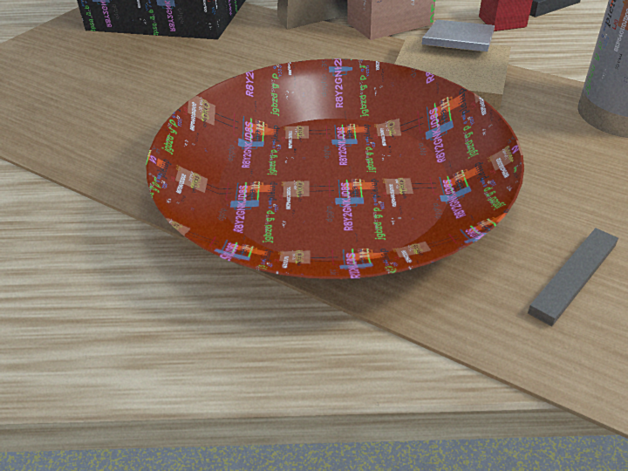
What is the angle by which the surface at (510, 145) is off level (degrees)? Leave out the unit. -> 44
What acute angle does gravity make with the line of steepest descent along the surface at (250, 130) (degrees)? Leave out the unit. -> 59
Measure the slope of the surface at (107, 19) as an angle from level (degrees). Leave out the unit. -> 90
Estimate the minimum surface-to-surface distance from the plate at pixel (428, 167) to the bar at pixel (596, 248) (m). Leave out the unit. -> 0.039
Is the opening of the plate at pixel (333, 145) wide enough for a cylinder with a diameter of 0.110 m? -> yes
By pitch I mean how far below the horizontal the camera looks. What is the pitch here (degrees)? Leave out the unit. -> 42
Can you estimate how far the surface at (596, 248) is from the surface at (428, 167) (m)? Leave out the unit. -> 0.108
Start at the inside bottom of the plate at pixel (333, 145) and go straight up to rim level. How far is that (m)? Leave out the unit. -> 0.025
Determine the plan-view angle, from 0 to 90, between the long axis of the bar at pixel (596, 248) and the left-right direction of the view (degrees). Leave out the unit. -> 48
